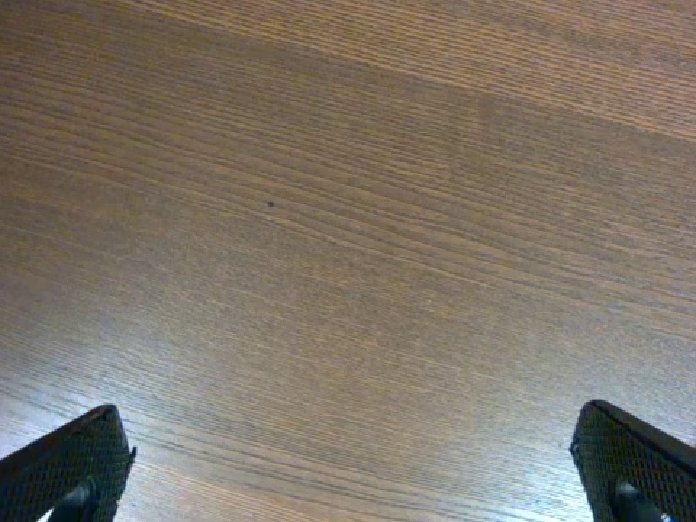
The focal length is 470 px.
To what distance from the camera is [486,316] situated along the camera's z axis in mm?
276

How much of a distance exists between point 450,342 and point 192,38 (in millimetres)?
239

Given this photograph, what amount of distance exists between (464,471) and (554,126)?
211 millimetres

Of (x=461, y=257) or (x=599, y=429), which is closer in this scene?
(x=599, y=429)

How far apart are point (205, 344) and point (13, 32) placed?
0.230 metres

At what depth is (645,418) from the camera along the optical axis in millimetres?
269

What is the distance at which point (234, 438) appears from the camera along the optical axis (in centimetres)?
30.5

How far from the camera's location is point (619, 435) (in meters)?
0.080

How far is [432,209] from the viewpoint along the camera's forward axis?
274 millimetres

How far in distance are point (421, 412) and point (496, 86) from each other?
7.73 inches

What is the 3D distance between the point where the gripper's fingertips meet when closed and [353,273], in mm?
190

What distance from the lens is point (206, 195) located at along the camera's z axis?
0.291m

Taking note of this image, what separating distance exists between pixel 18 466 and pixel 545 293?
259mm

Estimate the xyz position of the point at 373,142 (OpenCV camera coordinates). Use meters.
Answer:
(0.015, -0.069, 0.275)

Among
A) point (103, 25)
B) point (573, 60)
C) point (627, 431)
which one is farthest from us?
point (103, 25)

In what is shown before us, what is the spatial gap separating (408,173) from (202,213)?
12.8 cm

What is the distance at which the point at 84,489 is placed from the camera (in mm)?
82

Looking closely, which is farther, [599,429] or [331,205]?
[331,205]

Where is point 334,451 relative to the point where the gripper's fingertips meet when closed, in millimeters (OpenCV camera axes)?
(-9, 86, 201)

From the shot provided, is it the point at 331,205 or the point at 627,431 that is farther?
the point at 331,205

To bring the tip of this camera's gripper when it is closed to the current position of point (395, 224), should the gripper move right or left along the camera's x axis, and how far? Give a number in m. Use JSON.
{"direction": "right", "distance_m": 0.027}

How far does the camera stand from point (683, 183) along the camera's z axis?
254mm

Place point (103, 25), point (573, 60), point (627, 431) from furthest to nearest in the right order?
point (103, 25) > point (573, 60) > point (627, 431)

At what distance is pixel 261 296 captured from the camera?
0.293 meters

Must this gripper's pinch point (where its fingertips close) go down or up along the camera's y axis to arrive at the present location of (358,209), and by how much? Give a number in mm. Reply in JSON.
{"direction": "up", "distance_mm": 64}

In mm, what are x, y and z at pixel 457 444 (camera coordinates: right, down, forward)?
(67, 112, 286)

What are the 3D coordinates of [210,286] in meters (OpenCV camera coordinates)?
(-0.086, 0.016, 0.296)
